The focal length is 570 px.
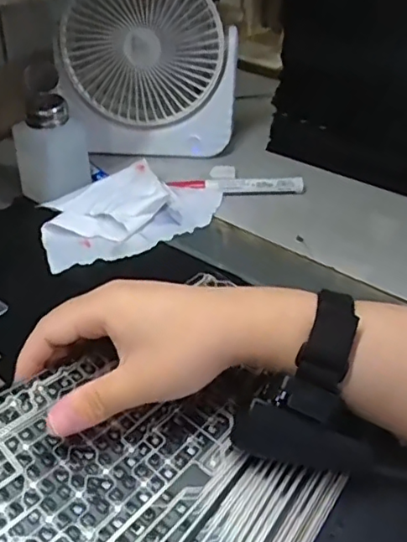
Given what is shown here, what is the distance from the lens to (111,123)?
0.63 m

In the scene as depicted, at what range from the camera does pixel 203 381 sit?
326 millimetres

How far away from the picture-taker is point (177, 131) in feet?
2.07

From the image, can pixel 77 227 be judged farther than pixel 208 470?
Yes

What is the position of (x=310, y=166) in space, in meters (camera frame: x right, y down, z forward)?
(0.122, -0.119, 0.647)

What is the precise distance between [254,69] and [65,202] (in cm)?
53.0

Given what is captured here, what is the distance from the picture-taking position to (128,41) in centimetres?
57.4

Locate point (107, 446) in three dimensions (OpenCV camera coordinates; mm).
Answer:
(-54, 98, 328)

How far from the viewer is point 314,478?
32.6 centimetres

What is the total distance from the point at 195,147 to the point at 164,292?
338mm

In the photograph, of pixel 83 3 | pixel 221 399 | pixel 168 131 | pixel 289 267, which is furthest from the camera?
pixel 168 131

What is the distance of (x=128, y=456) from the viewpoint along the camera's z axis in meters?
0.33

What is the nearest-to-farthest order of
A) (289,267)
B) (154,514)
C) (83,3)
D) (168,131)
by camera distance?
1. (154,514)
2. (289,267)
3. (83,3)
4. (168,131)

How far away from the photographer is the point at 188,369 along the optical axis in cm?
32.2

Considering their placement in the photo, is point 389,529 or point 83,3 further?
point 83,3

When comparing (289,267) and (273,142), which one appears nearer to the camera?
(289,267)

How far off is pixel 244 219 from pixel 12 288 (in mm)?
224

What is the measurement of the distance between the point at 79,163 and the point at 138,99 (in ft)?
0.35

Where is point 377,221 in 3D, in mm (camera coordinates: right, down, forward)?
(166, -48, 551)

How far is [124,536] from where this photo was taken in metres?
0.29

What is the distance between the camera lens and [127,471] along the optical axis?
0.32m

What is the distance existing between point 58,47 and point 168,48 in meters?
0.11

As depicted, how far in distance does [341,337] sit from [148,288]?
113 mm
